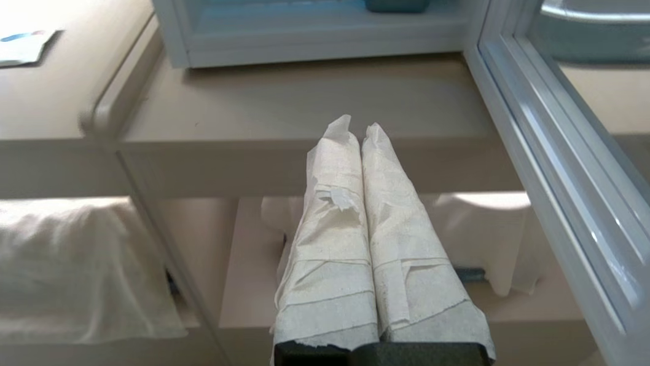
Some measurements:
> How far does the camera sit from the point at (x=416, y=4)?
45.1 centimetres
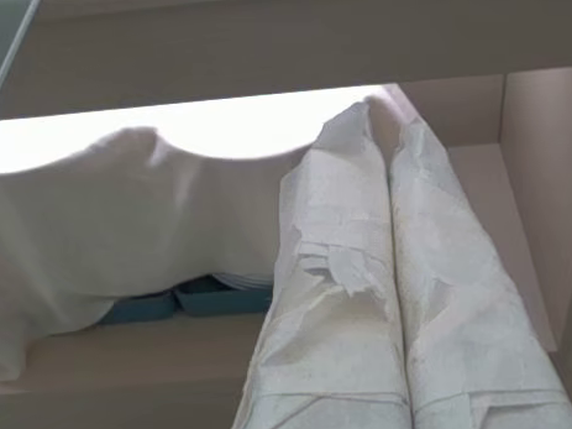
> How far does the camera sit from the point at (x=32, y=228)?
84.8 centimetres
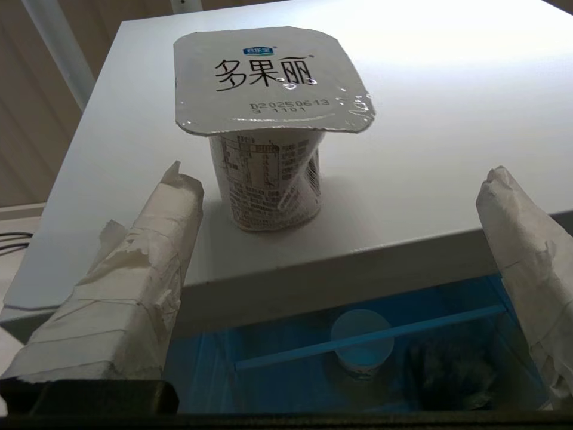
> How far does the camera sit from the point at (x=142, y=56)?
32.9 centimetres
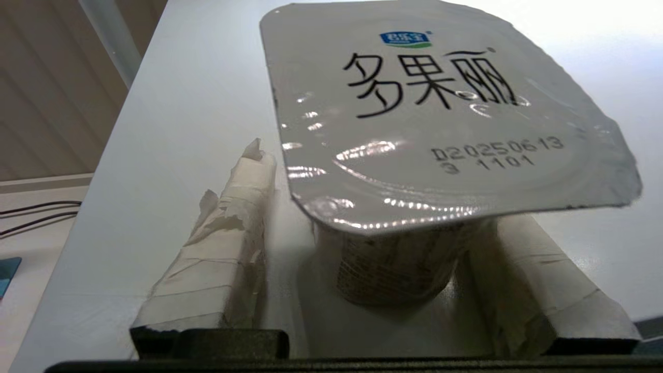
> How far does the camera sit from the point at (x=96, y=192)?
16.6 centimetres
